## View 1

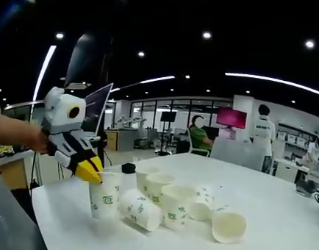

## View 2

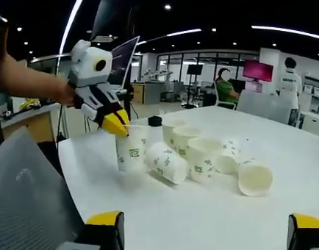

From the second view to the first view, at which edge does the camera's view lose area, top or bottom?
bottom
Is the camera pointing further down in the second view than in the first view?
yes
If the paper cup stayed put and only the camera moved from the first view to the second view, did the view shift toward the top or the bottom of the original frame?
the bottom
